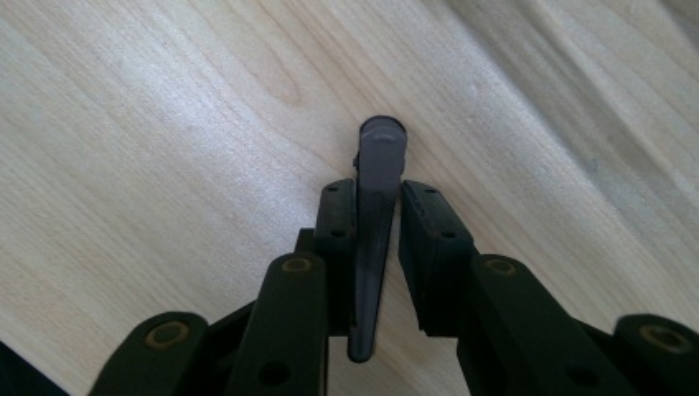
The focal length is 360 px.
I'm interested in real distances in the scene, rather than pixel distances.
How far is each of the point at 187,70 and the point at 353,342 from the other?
0.098 m

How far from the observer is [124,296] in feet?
0.393

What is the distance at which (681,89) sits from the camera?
0.321 feet

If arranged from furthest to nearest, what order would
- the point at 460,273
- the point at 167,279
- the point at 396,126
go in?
the point at 167,279, the point at 396,126, the point at 460,273

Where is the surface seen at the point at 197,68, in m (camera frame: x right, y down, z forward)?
(-0.044, -0.037, 0.103)

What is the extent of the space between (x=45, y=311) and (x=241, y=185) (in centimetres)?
8.5

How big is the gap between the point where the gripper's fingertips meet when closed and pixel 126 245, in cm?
8.2

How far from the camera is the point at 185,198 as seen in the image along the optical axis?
112 millimetres

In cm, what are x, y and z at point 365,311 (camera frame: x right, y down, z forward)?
(0.5, 3.3, 10.4)

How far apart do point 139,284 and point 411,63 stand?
4.37 inches

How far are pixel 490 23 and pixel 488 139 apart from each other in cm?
3.1

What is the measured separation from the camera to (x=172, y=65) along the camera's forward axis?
10.4 centimetres

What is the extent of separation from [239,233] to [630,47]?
0.123 meters

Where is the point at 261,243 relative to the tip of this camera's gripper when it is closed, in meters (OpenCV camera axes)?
(-0.036, 0.008, 0.001)

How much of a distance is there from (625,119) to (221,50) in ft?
0.381

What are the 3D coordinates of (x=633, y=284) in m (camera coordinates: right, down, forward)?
(0.088, 0.027, 0.110)

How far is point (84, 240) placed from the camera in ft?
0.382

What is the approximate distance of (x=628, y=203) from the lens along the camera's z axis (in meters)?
0.105

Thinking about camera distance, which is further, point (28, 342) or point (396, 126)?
point (28, 342)

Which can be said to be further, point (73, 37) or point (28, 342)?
point (28, 342)

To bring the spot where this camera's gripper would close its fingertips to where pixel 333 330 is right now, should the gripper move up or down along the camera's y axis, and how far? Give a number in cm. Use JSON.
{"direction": "down", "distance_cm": 2.2}

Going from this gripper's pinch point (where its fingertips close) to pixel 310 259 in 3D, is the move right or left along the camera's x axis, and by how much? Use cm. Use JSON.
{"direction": "left", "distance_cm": 1.6}

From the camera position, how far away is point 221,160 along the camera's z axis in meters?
0.109

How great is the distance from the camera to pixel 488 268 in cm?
6.9

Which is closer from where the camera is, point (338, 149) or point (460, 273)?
point (460, 273)

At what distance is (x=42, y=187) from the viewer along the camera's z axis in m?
0.114

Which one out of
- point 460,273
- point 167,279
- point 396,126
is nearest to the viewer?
point 460,273
